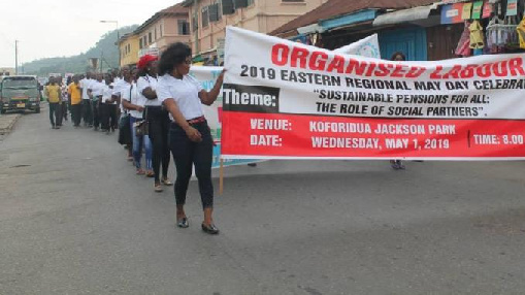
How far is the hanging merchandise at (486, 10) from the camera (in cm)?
1042.6
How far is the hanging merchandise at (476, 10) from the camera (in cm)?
1064.1
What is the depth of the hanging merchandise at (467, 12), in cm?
1087.5
